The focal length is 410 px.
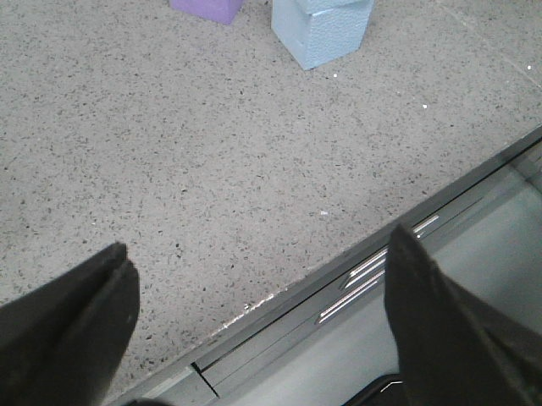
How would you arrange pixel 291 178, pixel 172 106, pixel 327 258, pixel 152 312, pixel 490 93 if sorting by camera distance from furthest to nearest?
pixel 490 93
pixel 172 106
pixel 291 178
pixel 327 258
pixel 152 312

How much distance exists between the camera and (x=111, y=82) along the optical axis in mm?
348

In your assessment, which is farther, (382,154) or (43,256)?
(382,154)

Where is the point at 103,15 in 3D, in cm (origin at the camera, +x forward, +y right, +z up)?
(38.8, -15.6, 15.6)

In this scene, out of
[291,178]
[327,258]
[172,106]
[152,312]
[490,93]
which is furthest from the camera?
[490,93]

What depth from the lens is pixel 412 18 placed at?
41.0 cm

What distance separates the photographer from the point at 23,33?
371 millimetres

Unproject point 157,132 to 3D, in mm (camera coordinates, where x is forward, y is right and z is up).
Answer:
(325, -90, 41)

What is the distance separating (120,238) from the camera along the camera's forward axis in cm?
28.1

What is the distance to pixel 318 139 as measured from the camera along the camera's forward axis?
13.03 inches

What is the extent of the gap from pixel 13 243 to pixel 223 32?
24.5 cm

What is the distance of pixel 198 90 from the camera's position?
349 millimetres

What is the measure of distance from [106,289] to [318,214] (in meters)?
0.221

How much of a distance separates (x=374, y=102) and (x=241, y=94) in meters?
0.113

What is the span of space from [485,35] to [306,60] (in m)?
0.186

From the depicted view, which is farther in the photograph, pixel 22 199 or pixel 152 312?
pixel 22 199

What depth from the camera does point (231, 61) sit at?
0.368m

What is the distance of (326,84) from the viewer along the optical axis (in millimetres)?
361

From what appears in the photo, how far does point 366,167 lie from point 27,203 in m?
0.245

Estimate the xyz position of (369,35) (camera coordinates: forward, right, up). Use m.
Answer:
(0.395, 0.093, 0.141)

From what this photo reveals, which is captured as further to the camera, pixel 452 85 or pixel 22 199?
pixel 452 85

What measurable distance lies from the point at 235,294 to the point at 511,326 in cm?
20.8

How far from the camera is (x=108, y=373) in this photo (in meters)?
0.091
